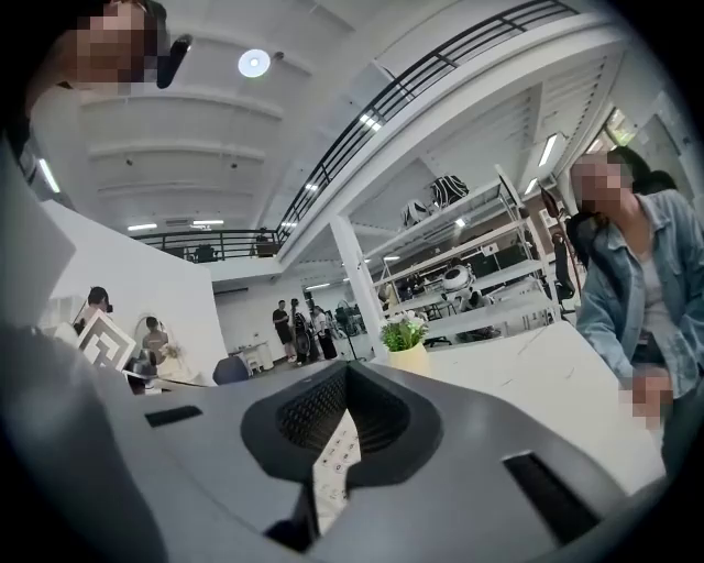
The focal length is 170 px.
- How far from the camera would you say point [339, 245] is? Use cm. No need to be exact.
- Measured from the camera, point [339, 245] is 246 cm away.
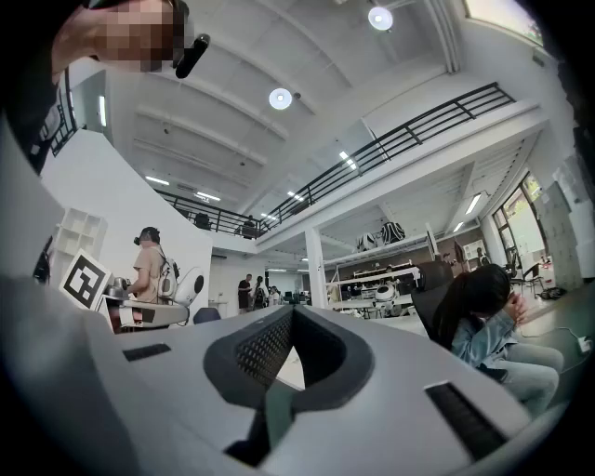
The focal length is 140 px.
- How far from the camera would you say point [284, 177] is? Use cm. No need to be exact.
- Measured from the camera, point [284, 177] is 482 cm away.
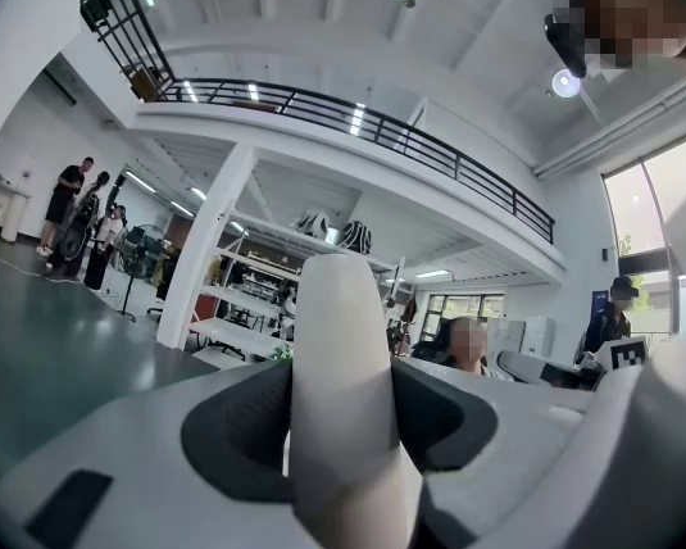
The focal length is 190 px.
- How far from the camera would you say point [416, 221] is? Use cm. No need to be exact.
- Measured from the camera, point [416, 221] is 274 cm away.
